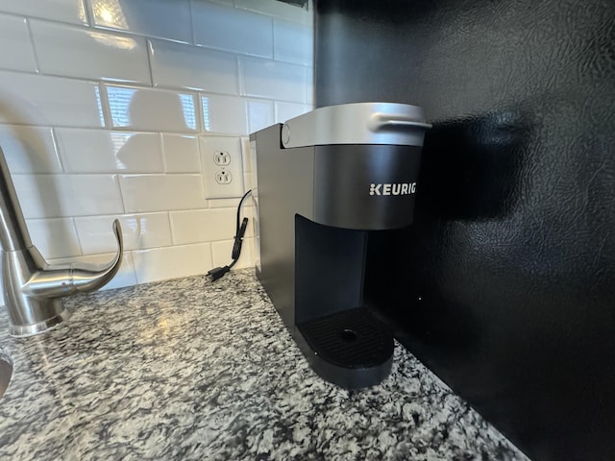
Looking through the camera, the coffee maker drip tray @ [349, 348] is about 36.8 cm away.
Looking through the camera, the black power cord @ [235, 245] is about 62.2 cm away.
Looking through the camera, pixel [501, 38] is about 28.6 cm away.
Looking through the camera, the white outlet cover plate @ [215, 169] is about 57.4 cm away.
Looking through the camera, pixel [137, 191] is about 52.7 cm away.
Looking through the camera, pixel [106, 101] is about 48.0 cm away.
